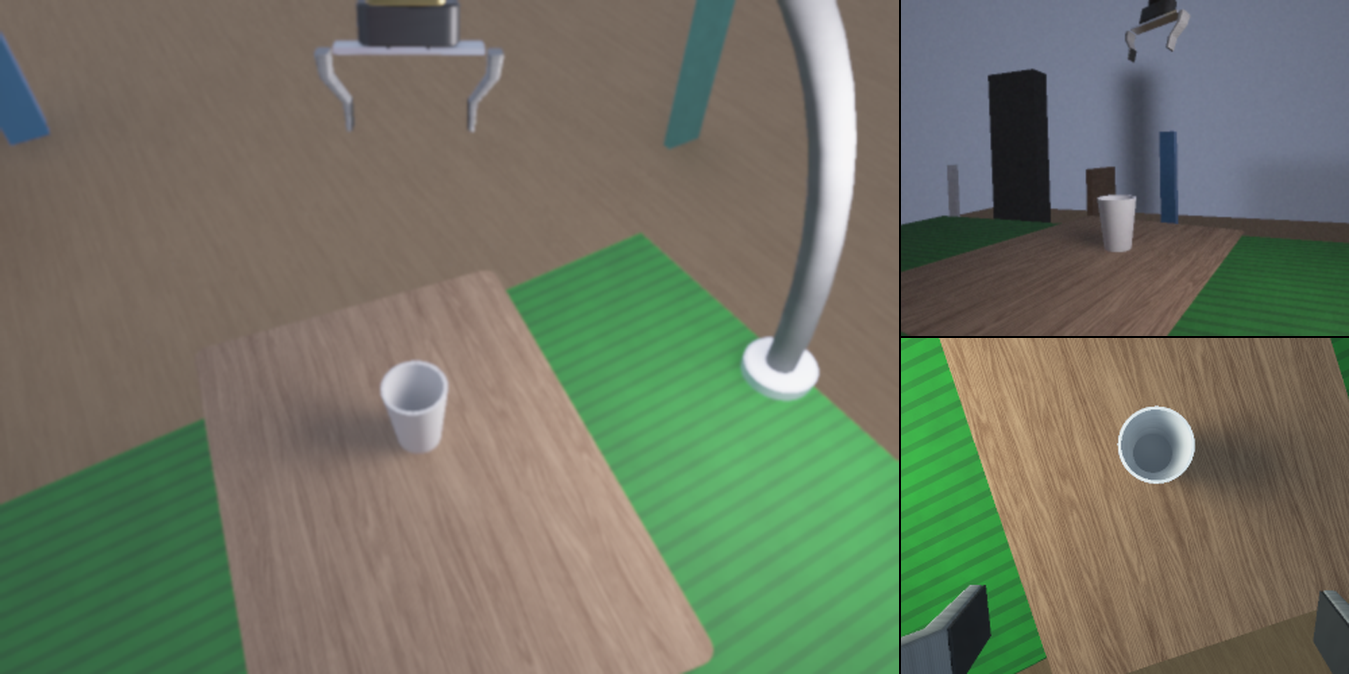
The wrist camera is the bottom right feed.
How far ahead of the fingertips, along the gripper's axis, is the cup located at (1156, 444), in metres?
~0.392m
